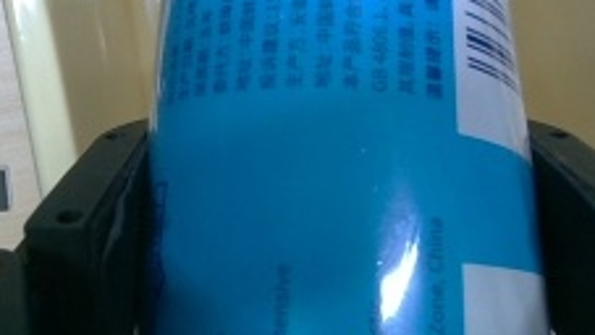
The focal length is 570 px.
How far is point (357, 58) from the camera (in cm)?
7.1
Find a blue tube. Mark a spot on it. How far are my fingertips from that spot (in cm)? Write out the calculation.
Where the fingertips would meet: pixel (327, 153), depth ≈ 11.2 cm
Blue tube: pixel (347, 317), depth ≈ 6.3 cm
Ahead = object depth − fingertip depth = 6.3 − 11.2 = -4.9 cm
Right of the fingertips ≈ -0.2 cm
Down from the fingertips ≈ 1.6 cm
Straight-line distance = √(ahead² + right² + down²) = √((-4.9)² + (-0.2)² + 1.6²) = 5.2 cm
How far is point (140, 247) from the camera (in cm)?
8.0
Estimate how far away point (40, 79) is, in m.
0.14
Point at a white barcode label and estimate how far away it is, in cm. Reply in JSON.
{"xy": [488, 92], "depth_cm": 7.6}
